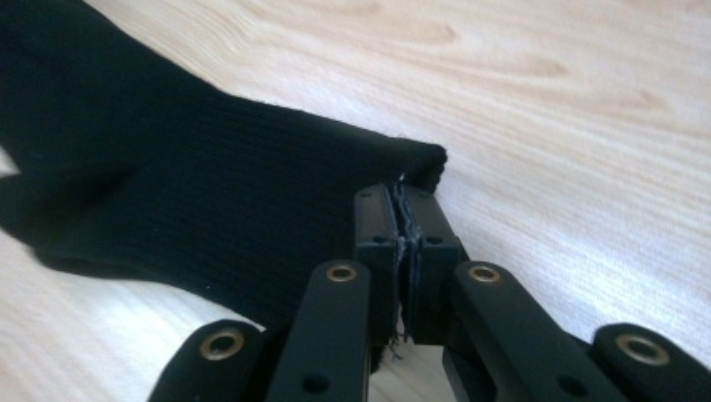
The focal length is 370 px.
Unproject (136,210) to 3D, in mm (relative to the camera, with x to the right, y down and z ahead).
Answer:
(-83, 4, 139)

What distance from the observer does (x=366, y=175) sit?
0.119 m

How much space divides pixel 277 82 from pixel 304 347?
0.143 meters

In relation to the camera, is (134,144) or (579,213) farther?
(134,144)

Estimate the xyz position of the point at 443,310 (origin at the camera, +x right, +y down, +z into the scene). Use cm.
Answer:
(1.9, 2.4, 7.8)

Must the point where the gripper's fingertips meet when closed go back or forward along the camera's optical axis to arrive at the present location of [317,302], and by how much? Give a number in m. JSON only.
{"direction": "back", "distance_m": 0.048}

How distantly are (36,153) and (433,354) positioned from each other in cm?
19.7

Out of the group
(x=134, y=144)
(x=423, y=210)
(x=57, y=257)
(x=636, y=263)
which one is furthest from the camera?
(x=134, y=144)

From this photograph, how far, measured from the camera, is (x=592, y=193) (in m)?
0.130

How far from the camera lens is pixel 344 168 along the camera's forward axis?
12.6 centimetres

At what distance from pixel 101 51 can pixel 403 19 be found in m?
0.155

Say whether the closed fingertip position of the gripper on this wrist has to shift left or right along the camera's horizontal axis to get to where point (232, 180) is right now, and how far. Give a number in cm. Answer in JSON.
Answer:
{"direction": "left", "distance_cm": 5.5}

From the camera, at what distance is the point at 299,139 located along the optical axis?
140 mm

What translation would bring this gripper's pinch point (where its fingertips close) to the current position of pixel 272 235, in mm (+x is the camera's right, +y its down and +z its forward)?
(-35, 5, 5)

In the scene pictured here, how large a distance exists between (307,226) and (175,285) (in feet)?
0.161

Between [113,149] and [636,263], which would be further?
[113,149]

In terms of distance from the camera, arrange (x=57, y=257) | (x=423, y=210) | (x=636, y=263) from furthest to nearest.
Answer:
1. (x=57, y=257)
2. (x=636, y=263)
3. (x=423, y=210)

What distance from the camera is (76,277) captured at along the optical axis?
0.455 ft

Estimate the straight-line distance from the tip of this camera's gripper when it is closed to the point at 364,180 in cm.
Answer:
1.6

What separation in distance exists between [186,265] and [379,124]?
9.1 cm

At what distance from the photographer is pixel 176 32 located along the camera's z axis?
0.195 metres

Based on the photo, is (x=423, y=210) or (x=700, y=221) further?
(x=700, y=221)

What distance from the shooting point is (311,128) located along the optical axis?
0.141 m

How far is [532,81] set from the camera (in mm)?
153

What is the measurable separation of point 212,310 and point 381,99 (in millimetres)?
107

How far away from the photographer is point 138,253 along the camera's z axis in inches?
4.85

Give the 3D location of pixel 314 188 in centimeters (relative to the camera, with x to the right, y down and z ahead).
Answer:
(-1.4, -0.4, 12.7)
